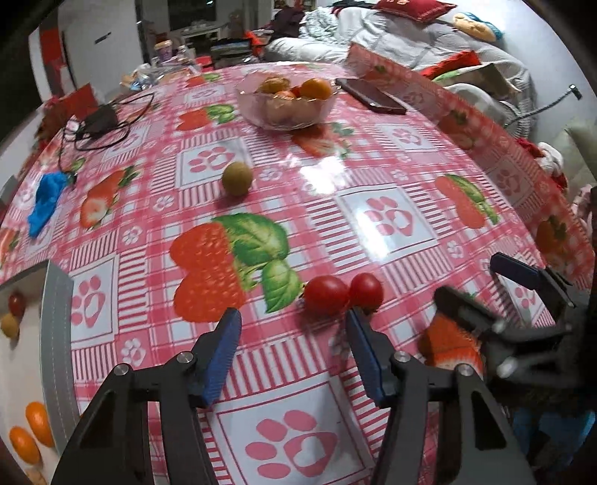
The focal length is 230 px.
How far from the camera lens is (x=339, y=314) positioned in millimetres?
131

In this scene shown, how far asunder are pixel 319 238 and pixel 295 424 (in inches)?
4.74

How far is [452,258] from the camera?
6.16 inches

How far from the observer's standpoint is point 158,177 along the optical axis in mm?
193

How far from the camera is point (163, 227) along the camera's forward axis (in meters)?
0.161

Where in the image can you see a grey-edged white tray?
(56,336)

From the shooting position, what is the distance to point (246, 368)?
113mm

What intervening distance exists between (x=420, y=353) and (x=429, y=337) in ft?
0.042

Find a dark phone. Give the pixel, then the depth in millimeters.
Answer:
(375, 96), 315 millimeters

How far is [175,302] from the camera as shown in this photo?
0.130 meters

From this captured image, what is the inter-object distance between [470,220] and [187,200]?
0.891ft

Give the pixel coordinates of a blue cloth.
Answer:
[47,200]

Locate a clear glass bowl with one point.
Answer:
[287, 101]

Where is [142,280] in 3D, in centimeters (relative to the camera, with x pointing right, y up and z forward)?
(-10.5, -1.8, 13.6)

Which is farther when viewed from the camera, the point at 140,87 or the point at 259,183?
the point at 140,87

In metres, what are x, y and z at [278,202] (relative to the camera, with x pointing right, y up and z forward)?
(-0.011, 0.041, 0.176)

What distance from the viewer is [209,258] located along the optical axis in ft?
0.484

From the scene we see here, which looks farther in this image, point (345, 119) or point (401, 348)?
point (345, 119)

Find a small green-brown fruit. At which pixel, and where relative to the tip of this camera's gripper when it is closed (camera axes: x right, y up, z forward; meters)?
(237, 178), offset (-0.042, 0.093, 0.034)

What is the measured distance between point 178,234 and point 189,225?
0.011 meters

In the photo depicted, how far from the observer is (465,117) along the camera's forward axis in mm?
252

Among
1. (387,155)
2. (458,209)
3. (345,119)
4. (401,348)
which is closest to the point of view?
(401,348)
